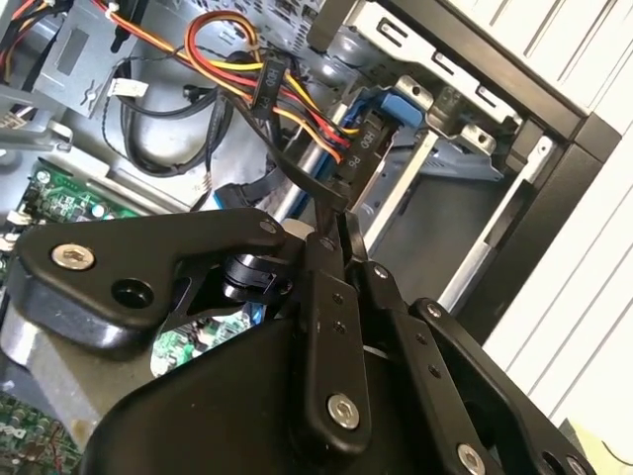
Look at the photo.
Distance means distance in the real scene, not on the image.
[INFO] measured distance the spot at column 481, row 100 to the spot at column 612, row 370: 41 cm.
[INFO] distance from camera to the spot at column 254, row 341: 8 cm.
[INFO] the spot at column 378, row 321 depth from viewpoint: 10 cm.
